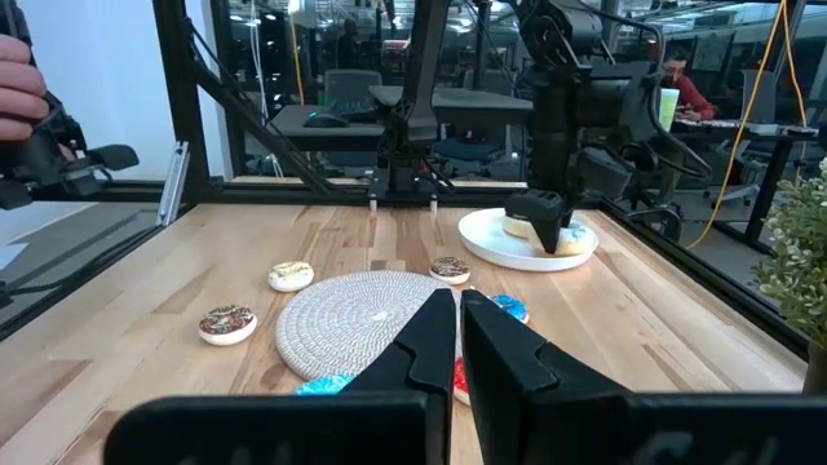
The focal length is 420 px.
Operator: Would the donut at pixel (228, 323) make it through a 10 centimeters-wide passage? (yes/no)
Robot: yes
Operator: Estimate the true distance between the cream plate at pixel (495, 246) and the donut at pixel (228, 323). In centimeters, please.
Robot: Around 33.8 centimeters.
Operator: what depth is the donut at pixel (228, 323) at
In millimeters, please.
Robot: I'd estimate 381 millimeters.
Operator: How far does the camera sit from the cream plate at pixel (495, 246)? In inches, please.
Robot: 22.2 inches from the camera.
